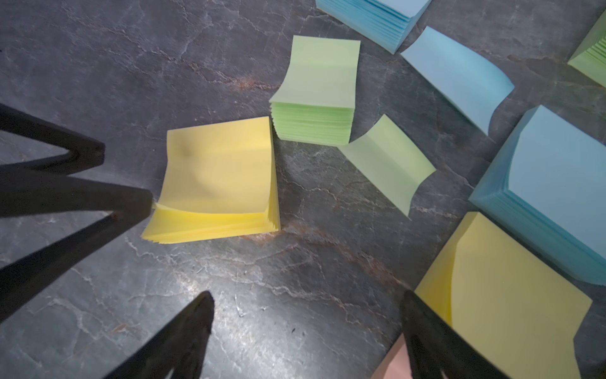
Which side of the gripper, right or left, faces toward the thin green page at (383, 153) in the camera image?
Right.
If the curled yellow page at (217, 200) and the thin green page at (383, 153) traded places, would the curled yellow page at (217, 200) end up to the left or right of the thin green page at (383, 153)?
Right.
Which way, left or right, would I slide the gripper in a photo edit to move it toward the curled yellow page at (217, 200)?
Left.
